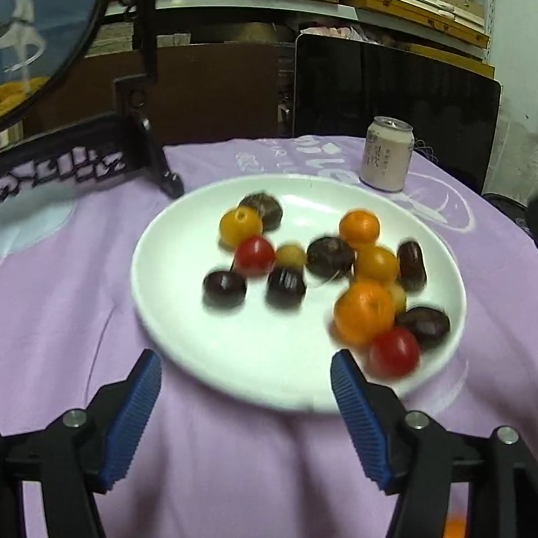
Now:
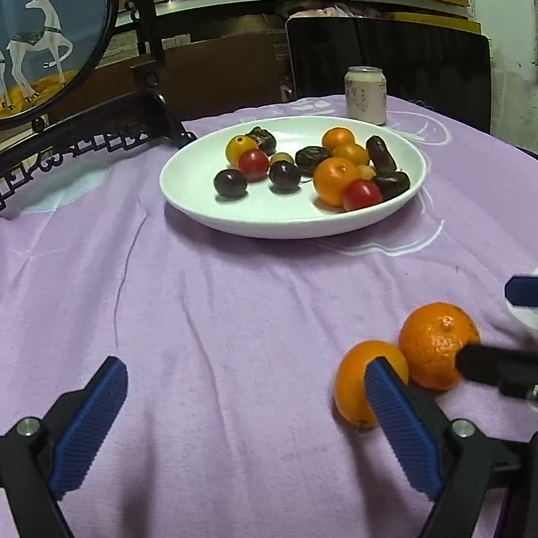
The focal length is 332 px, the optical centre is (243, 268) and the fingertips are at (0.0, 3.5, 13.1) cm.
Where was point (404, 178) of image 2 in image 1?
[446, 325]
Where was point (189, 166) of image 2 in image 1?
[170, 246]
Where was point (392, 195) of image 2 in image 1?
[428, 346]
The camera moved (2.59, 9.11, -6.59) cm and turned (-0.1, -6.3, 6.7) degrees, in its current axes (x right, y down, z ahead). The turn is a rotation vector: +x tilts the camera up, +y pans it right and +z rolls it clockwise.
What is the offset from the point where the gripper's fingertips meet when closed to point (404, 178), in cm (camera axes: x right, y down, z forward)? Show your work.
Same point in image 1: (446, 325)
Lens distortion: too large to triangulate
Estimated depth ~ 23.4 cm
Right of the camera ~ 12.8 cm
Down from the camera ~ -7.1 cm
From the fingertips = (right, down, depth) - fingertips = (12.8, -7.1, 23.4) - (0.0, 3.5, 13.1) = (12.8, -10.6, 10.3) cm
Would closing now pinch that exact spot? no
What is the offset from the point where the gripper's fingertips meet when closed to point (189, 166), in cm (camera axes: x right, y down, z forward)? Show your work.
Same point in image 1: (170, 246)
Lens distortion: small
With the camera's turn undone = (170, 246) rotated by (0.1, 6.3, -6.7) degrees = (205, 252)
Disparity in y = 252 - 166 = 86 px
Pixels from centre = 252 - 268 = -16 px
Depth = (focal length * move down - pixels from centre * move ahead) / disparity = (332 * 9.11 - (-16) * (-6.59)) / 86 = (3024.52 - 105.44) / 86 = 2919.08 / 86 = 33.9 cm
Right of the camera ~ -5.8 cm
Down from the camera ~ -10.9 cm
From the fingertips = (right, down, depth) - fingertips = (-5.8, -10.9, 33.9) - (0.0, 3.5, 13.1) = (-5.8, -14.4, 20.8) cm
Would closing now pinch that exact spot? no
